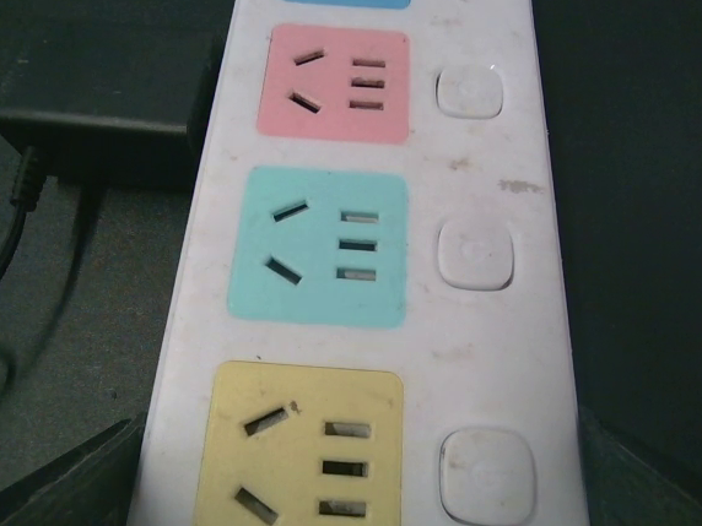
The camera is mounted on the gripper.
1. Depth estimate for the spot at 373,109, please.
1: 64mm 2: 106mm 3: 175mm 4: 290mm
2
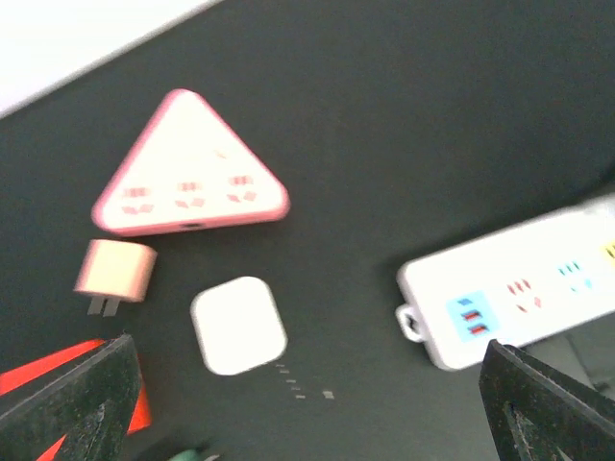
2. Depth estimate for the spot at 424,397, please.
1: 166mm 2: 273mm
2
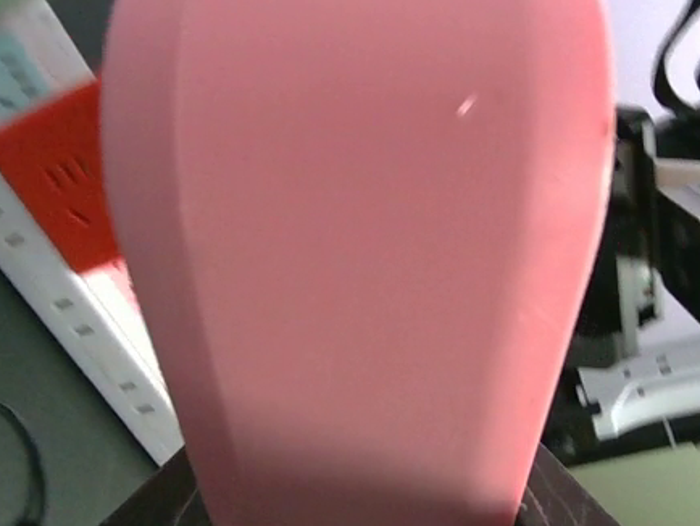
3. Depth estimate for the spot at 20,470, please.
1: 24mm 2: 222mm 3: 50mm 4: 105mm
2
